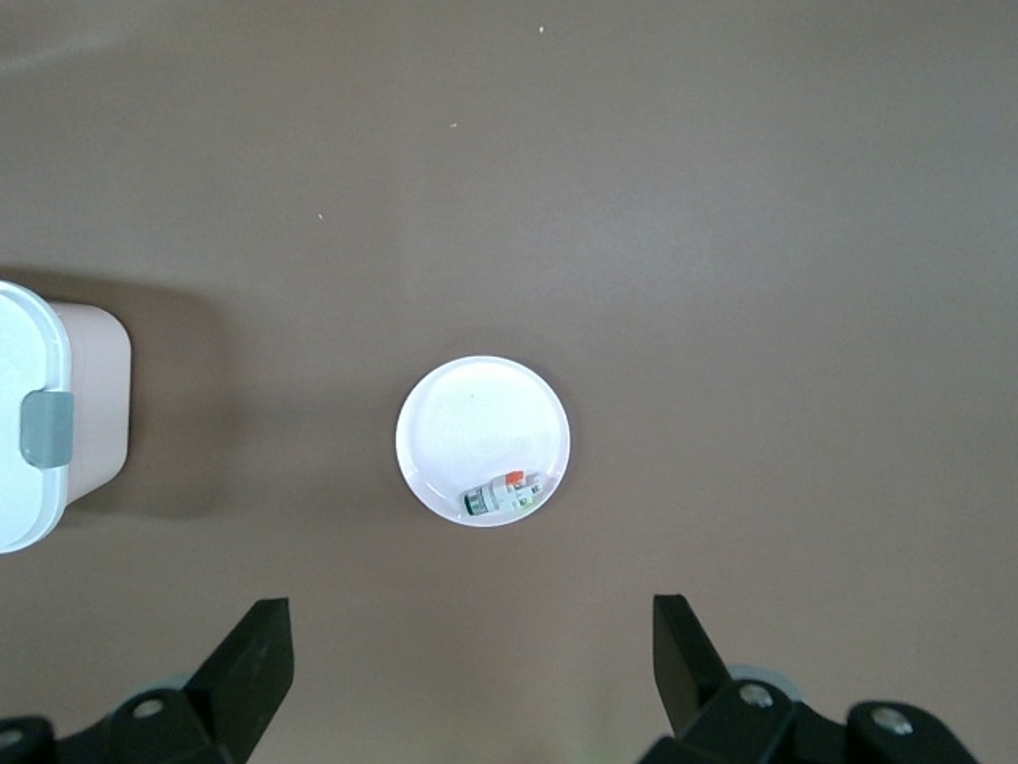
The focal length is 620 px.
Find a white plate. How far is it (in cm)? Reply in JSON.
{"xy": [482, 417], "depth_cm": 66.4}
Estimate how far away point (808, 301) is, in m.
0.65
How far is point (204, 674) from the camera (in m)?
0.12
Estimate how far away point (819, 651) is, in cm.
69.6
